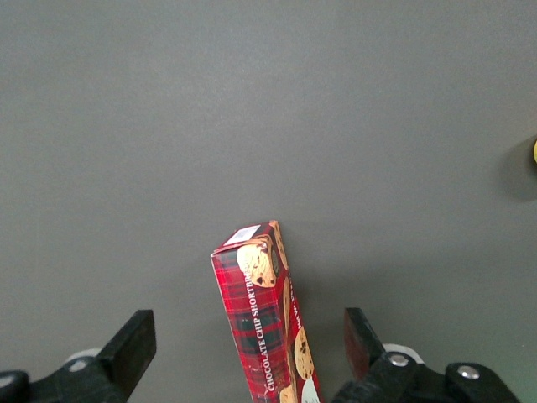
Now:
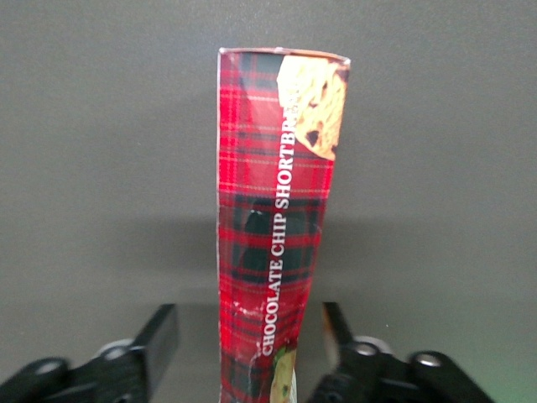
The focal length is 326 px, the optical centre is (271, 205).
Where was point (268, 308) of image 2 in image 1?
[264, 365]
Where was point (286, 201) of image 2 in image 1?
[257, 311]
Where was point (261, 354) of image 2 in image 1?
[268, 390]
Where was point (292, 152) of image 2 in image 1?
[252, 289]
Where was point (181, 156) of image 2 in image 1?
[212, 283]
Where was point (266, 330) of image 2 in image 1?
[267, 377]
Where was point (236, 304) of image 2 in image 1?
[249, 366]
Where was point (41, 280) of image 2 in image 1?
[148, 379]
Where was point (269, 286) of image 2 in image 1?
[261, 354]
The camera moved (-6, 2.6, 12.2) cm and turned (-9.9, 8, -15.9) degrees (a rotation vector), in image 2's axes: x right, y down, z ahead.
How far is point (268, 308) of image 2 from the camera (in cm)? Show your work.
Same point in image 1: (264, 365)
Lens distortion: small
With the camera's turn undone = (264, 365) rotated by (9.9, -8, 15.9) degrees = (186, 289)
Parallax in x = 186 - 268 = -82 px
Pixels from centre = 186 - 271 = -85 px
Depth = (focal length * move right - pixels from centre * move ahead) / parallax = (326 * (-6) - (-85) * 12.2) / (-82) = (-1956 - (-1037)) / (-82) = -919 / (-82) = 11.2 cm
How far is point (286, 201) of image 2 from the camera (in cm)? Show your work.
Same point in image 1: (257, 311)
Lens distortion: small
With the camera's turn undone = (257, 311) rotated by (9.9, -8, 15.9) degrees = (192, 240)
Parallax in x = 192 - 286 = -94 px
Pixels from centre = 192 - 271 = -79 px
Depth = (focal length * move right - pixels from centre * move ahead) / parallax = (326 * (-6) - (-79) * 12.2) / (-94) = (-1956 - (-963.8)) / (-94) = -992.2 / (-94) = 10.6 cm
